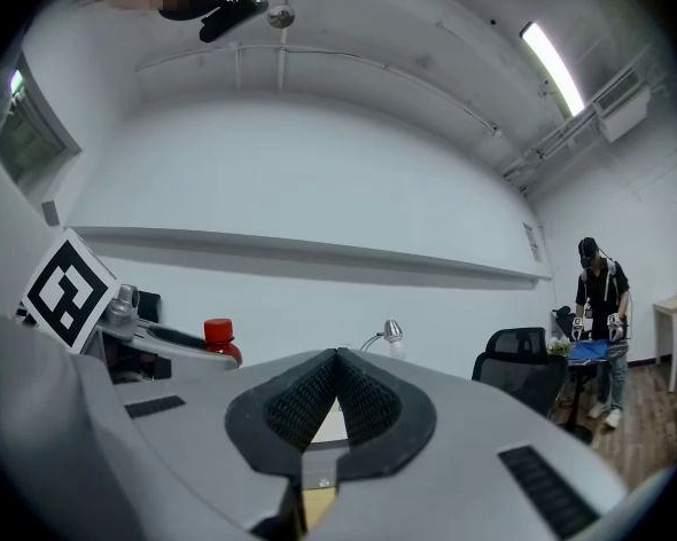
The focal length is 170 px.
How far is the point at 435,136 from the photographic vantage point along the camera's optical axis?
5.081ft

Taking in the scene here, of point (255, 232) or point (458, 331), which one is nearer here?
point (255, 232)

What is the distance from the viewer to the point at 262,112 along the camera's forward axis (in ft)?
3.345

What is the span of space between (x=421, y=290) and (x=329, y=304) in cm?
63.6

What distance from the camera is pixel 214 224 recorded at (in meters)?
0.734

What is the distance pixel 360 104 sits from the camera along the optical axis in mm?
1354

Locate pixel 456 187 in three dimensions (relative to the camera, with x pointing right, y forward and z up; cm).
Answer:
(108.5, 132.0, 75.8)

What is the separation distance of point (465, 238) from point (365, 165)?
92.8 centimetres

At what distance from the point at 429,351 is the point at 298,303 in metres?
0.889

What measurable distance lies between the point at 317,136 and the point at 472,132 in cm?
197.2

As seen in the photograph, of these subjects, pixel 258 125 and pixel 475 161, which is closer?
pixel 258 125

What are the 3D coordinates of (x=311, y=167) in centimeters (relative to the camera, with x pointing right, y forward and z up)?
(-16.6, 96.3, 63.2)

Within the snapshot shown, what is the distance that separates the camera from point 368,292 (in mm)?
1008

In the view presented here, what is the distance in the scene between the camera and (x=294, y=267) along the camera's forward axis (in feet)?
3.070

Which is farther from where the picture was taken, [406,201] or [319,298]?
[406,201]

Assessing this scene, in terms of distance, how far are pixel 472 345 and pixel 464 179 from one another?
1575 mm

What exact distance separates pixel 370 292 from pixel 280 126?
4.393 ft

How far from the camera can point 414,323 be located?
3.386 ft

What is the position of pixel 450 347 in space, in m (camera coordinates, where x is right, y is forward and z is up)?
(0.792, 1.057, -0.555)

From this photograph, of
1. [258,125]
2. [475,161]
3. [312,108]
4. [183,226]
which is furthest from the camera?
[475,161]

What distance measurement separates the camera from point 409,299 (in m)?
1.066

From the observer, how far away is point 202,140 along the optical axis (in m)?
0.836

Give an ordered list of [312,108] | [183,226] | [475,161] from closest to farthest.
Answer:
[183,226] < [312,108] < [475,161]
